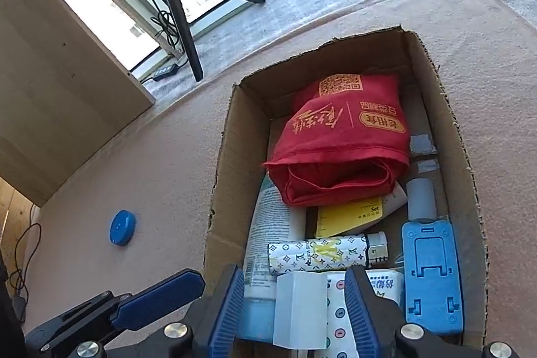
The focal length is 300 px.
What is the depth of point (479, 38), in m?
0.242
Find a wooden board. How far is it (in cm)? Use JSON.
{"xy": [41, 96], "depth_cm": 42.2}
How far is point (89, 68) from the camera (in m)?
0.409
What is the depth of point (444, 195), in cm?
20.4
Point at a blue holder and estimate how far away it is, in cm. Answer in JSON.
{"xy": [432, 276], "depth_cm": 17.4}
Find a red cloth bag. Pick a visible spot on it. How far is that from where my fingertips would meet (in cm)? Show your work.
Where the fingertips would meet: at (295, 279), depth ≈ 12.9 cm
Red cloth bag: at (341, 147), depth ≈ 20.0 cm
Forward = object depth − fingertip depth = 20.0 − 12.9 = 7.1 cm
Right of the fingertips ≈ 3.2 cm
Down from the fingertips ≈ -6.8 cm
Total distance = √(forward² + right² + down²) = √(7.1² + 3.2² + (-6.8)²) = 10.3 cm
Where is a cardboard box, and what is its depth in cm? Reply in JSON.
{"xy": [260, 110], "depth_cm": 29.7}
